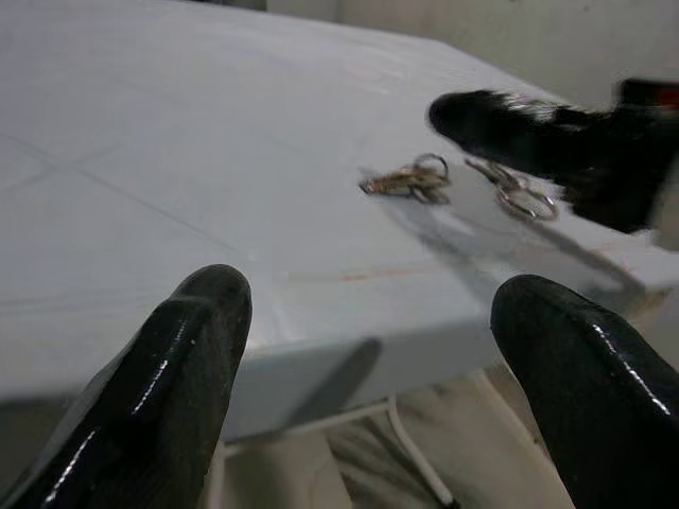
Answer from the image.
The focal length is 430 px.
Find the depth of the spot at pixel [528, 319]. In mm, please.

Around 88 mm.

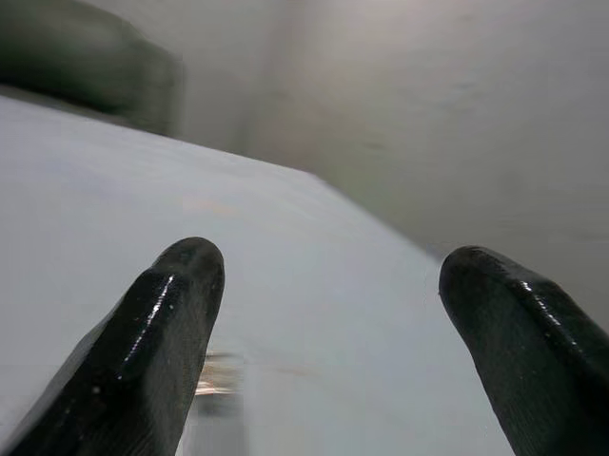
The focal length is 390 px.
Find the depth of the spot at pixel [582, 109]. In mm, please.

Around 803 mm.

